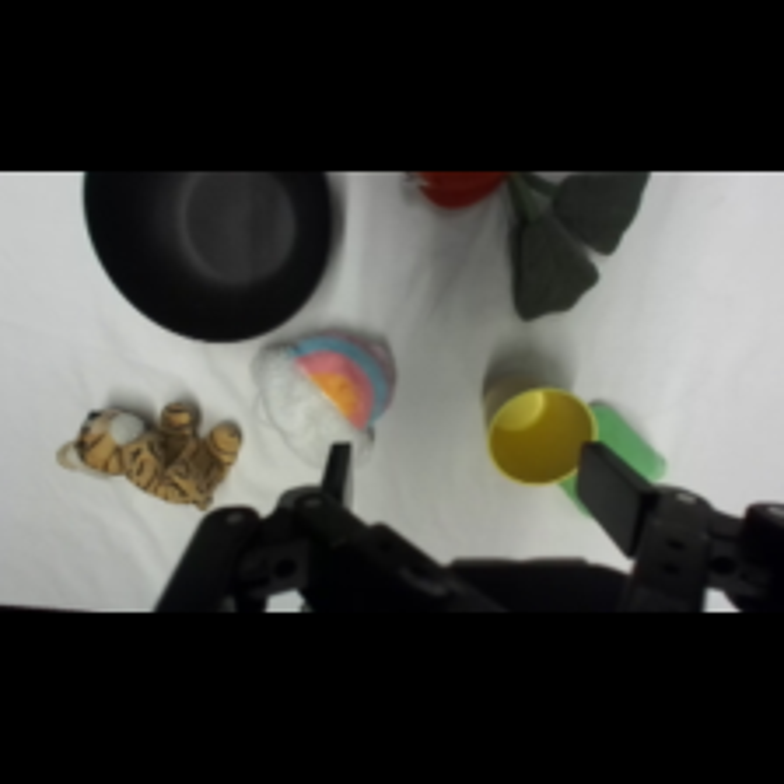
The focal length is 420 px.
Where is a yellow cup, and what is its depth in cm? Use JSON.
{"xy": [537, 439], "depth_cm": 36.9}
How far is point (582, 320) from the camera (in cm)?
36.6
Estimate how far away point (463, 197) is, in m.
0.29
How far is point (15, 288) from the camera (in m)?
0.38
